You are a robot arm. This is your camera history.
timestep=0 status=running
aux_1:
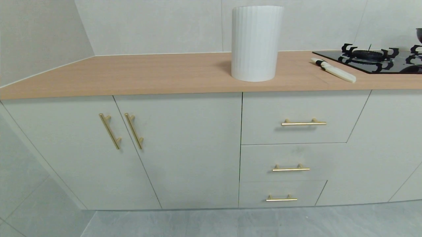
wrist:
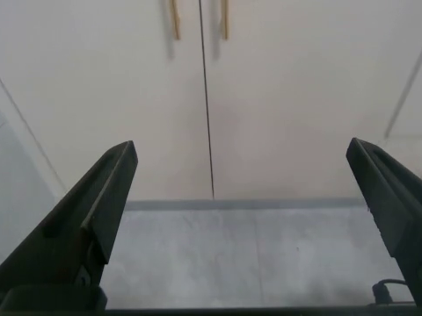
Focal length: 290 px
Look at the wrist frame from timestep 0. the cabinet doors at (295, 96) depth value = 57 cm
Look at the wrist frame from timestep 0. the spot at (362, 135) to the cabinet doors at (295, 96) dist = 20 cm
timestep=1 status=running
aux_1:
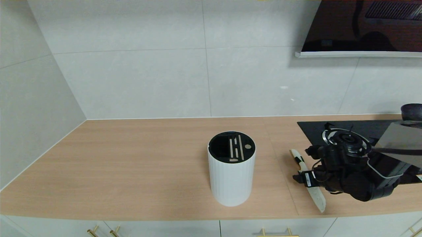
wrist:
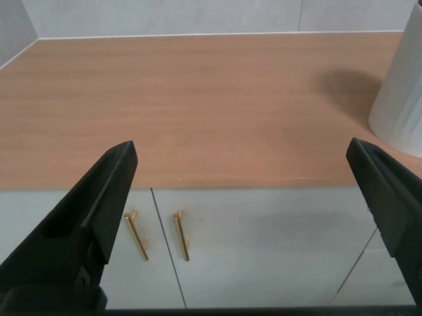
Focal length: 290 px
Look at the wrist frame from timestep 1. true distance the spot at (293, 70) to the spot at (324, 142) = 27 cm
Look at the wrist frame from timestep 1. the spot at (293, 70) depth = 66 cm
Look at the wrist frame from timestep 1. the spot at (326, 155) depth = 44 cm
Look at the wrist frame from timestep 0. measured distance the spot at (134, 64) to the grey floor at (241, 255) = 57 cm
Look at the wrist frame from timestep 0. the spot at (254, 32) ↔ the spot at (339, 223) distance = 64 cm
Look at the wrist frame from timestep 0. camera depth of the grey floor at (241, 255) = 81 cm
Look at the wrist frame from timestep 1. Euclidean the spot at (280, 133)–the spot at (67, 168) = 34 cm
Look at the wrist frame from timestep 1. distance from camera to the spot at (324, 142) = 46 cm
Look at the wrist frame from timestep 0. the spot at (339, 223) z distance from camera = 86 cm
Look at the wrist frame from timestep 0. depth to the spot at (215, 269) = 78 cm
